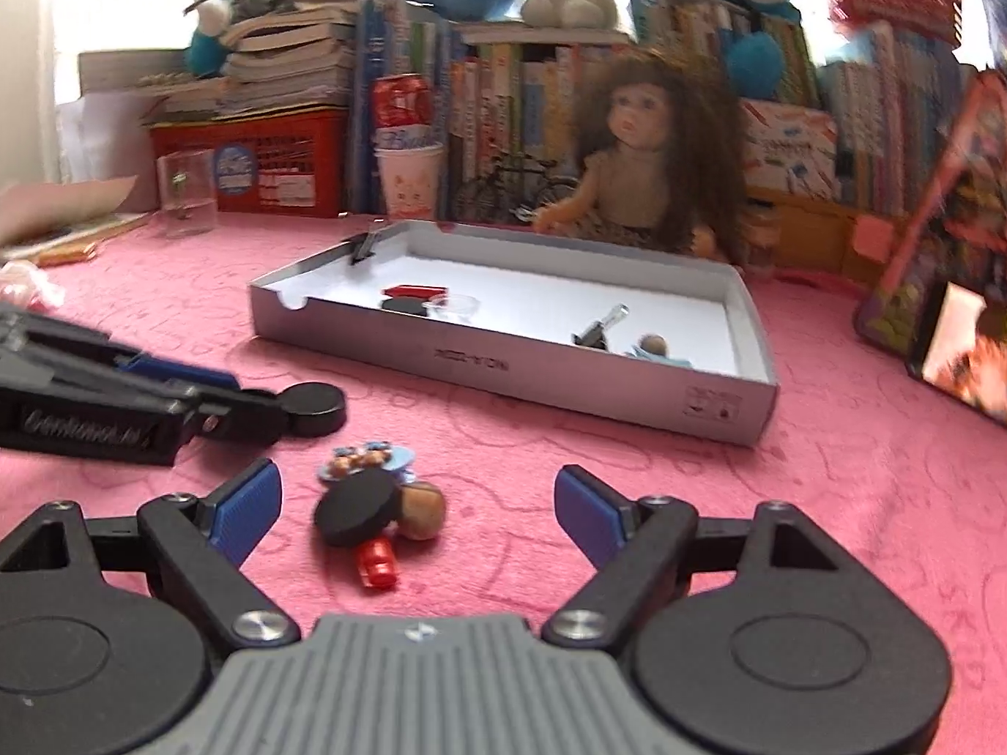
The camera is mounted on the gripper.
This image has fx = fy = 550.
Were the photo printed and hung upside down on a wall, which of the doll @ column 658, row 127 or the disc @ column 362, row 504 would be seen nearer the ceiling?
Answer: the disc
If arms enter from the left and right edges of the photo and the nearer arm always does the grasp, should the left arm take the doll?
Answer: no
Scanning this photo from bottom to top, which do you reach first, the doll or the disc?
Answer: the disc
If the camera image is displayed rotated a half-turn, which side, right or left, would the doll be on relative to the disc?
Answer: left
